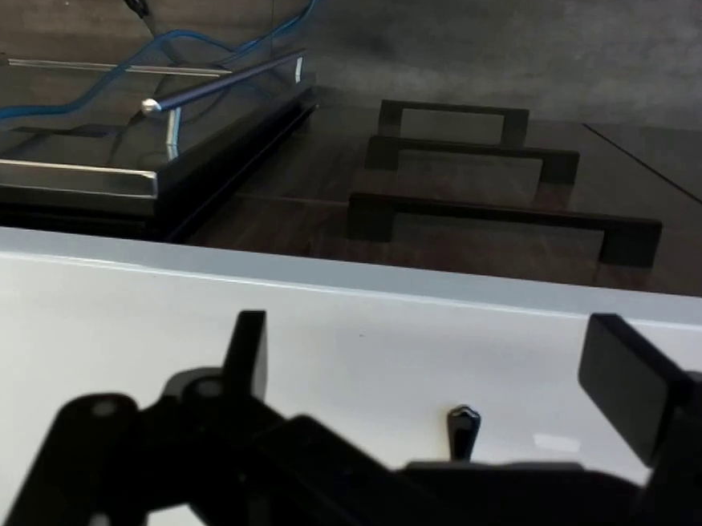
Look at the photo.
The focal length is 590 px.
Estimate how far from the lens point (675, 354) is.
In camera coordinates, point (675, 354) has a depth of 328 mm.
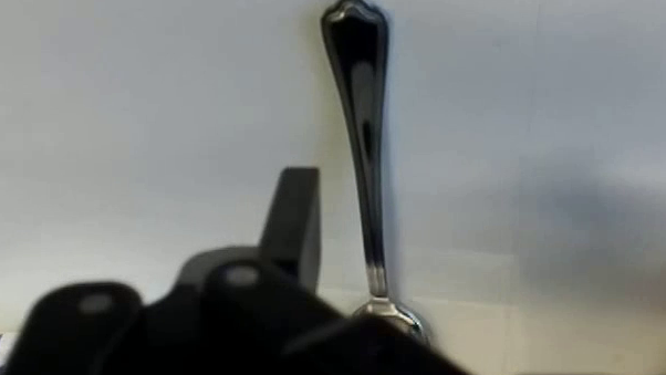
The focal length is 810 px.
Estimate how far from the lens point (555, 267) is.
In camera coordinates, point (555, 267) has a depth of 275 mm.
